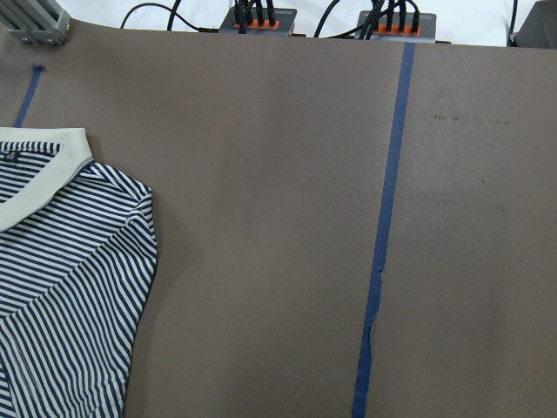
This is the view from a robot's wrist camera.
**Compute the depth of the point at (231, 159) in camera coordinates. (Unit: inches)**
approximately 15.3 in

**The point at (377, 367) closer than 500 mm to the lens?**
yes

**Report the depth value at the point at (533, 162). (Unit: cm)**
approximately 34.1 cm

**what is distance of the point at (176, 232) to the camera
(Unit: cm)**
approximately 37.8 cm

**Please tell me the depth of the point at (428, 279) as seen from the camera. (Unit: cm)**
approximately 32.8 cm

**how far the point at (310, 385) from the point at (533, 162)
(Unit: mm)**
approximately 263 mm

